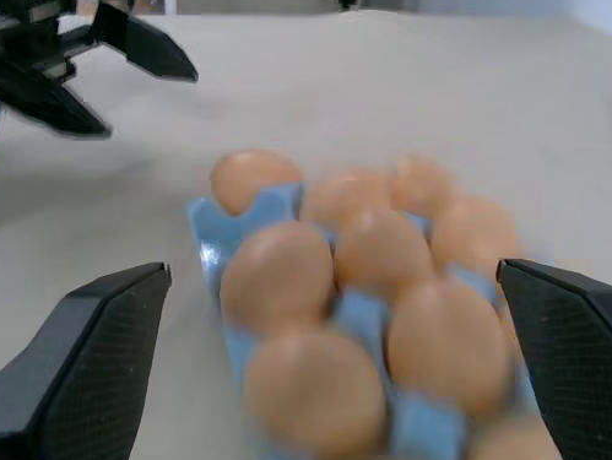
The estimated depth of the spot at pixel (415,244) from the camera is 20.2 centimeters.
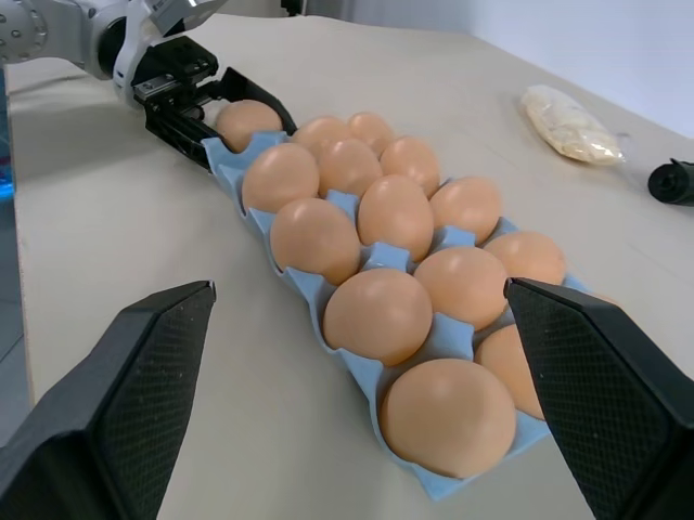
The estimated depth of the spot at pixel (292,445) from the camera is 17.4 centimeters.
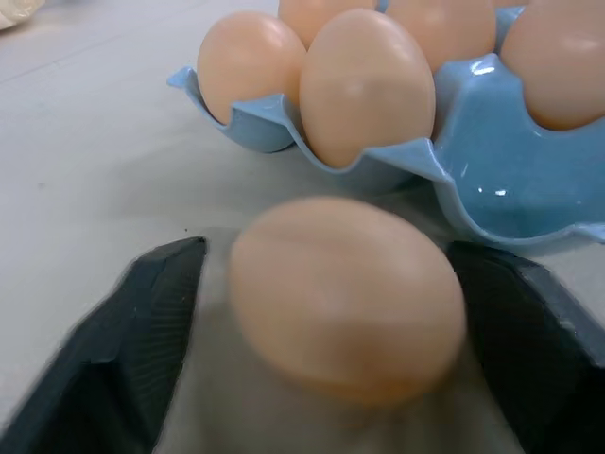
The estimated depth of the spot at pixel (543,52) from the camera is 10.1 centimeters.
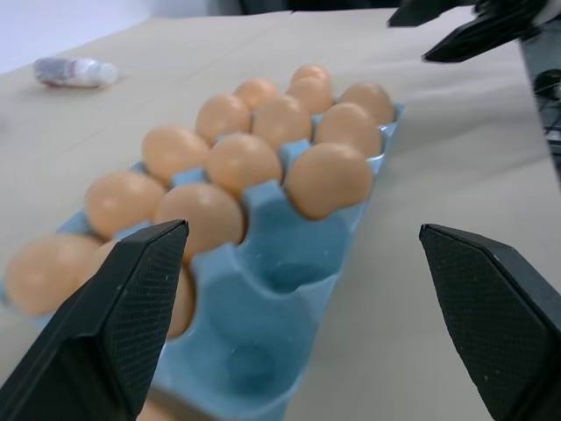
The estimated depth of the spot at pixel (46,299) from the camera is 13.8 centimeters.
